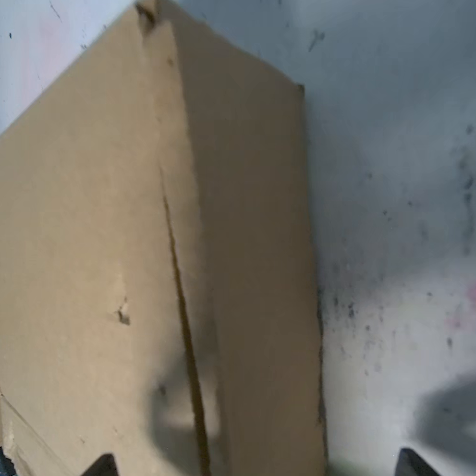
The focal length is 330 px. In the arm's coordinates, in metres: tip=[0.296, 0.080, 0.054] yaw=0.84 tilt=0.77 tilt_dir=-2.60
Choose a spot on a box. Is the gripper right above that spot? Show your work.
Box: pixel (134, 236)
Going straight down, the gripper lands at: (248, 469)
Error right in the image ≈ -0.027 m
Error up in the image ≈ 0.062 m
Image right, in the arm's axes = (cos(yaw), sin(yaw)) = (cos(0.84), sin(0.84)) = (0.667, 0.745)
Image up, in the arm's axes = (-sin(yaw), cos(yaw)) = (-0.745, 0.667)
Move = error right · image right + error up · image up = -0.027 · (0.667, 0.745) + 0.062 · (-0.745, 0.667) = (-0.064, 0.021) m
Goal = tip + move = (0.296, 0.080) + (-0.064, 0.021) = (0.232, 0.101) m
Length of the move = √((-0.064)² + 0.021²) = 0.067 m
Lined up (within 0.02 m)? 0.067 ≥ 0.02, so no
